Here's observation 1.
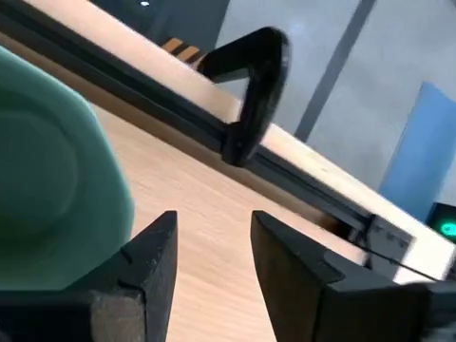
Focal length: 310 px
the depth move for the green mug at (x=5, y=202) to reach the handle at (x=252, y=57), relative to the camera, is farther
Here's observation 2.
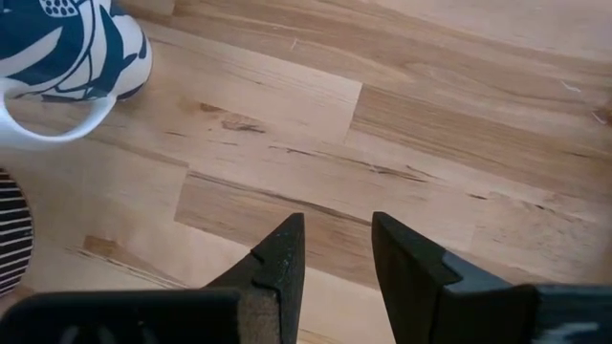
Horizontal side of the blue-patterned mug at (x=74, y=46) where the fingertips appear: right
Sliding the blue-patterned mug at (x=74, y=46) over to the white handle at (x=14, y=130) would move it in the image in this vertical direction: down.
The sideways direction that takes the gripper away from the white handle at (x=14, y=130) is right.
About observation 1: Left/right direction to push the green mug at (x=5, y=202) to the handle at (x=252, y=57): right.
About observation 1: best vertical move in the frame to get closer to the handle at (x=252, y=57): up
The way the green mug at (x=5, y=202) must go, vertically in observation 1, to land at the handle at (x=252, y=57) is up.
